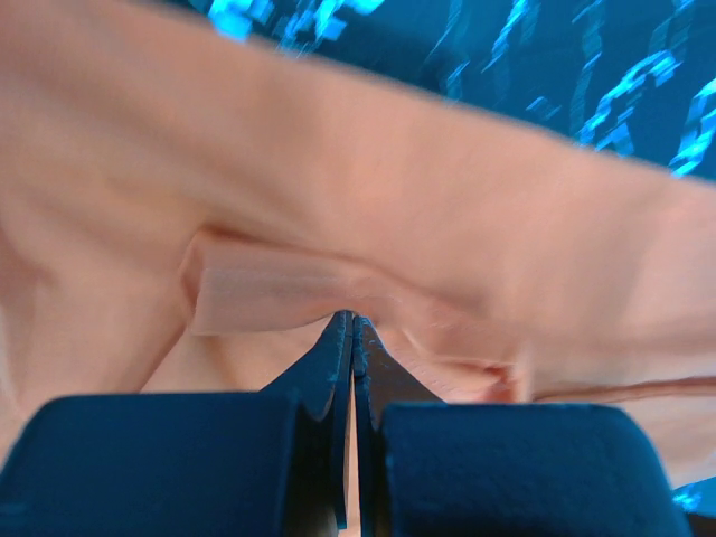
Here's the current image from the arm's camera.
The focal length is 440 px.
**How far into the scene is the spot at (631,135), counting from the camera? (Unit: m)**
Its depth is about 0.203 metres.

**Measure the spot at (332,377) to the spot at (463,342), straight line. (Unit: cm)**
10.6 centimetres or so.

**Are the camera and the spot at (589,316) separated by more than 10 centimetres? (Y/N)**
Y

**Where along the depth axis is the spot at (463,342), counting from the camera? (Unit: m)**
The spot at (463,342) sits about 0.184 metres away.

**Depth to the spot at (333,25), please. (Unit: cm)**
It's roughly 14.0 centimetres from the lens.

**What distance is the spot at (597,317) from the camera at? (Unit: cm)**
About 22.9 centimetres from the camera.

